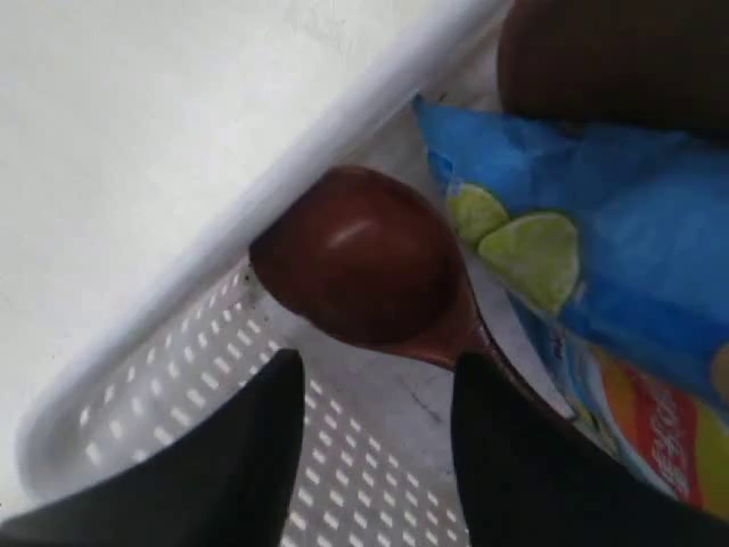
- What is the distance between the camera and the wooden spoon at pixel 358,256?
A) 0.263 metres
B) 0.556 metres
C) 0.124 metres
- C
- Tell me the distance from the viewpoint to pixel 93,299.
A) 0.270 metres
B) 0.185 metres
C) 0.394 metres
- B
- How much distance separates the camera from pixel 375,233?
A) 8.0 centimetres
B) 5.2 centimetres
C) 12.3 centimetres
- C
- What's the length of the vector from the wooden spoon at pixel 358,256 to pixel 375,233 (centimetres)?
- 0.7 centimetres.
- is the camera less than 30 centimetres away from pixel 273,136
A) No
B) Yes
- B
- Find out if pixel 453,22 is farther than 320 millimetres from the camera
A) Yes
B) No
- B
